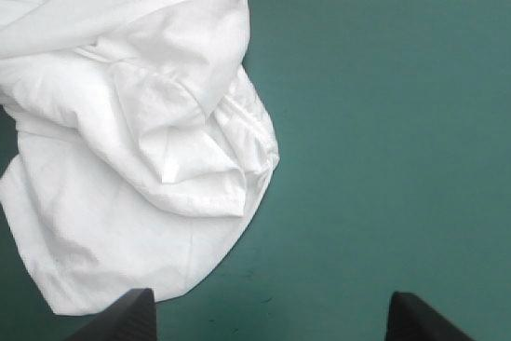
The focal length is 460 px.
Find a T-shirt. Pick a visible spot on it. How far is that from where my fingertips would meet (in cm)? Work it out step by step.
Where the fingertips would meet: at (272, 322), depth ≈ 12.2 cm
T-shirt: at (127, 148), depth ≈ 34.5 cm
Ahead = object depth − fingertip depth = 34.5 − 12.2 = 22.3 cm
Right of the fingertips ≈ -10.5 cm
Down from the fingertips ≈ -7.2 cm
Straight-line distance = √(ahead² + right² + down²) = √(22.3² + (-10.5)² + (-7.2)²) = 25.7 cm
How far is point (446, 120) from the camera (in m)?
0.393
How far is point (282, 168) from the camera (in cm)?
37.0
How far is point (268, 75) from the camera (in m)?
0.389
